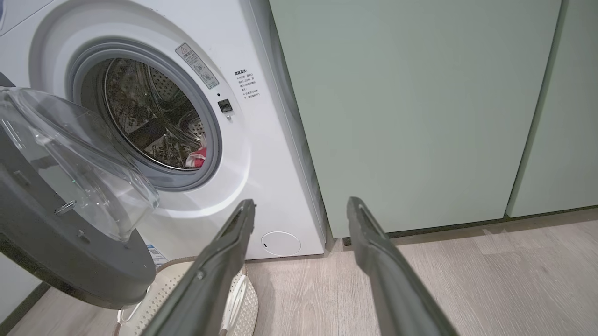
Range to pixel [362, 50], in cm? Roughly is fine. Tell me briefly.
The range from the camera to pixel [362, 50] is 36 cm.
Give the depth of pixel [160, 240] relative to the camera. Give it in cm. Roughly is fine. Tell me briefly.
Relative to the camera, pixel [160, 240] sits at a depth of 69 cm.
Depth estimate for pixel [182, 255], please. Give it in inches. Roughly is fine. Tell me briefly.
Along the camera's viewing axis, pixel [182, 255] is 29 in out.
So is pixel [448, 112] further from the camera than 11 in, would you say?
yes
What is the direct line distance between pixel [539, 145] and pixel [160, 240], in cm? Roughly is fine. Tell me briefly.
Pixel [539, 145] and pixel [160, 240] sit about 96 cm from each other.
